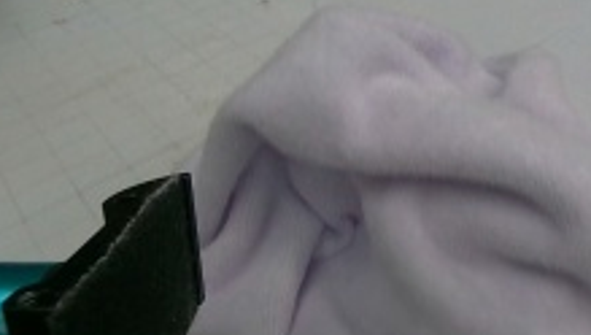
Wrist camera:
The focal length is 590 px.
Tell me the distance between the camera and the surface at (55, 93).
Approximately 0.334m
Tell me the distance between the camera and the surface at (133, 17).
Approximately 0.389m
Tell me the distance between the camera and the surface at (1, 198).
Approximately 0.274m
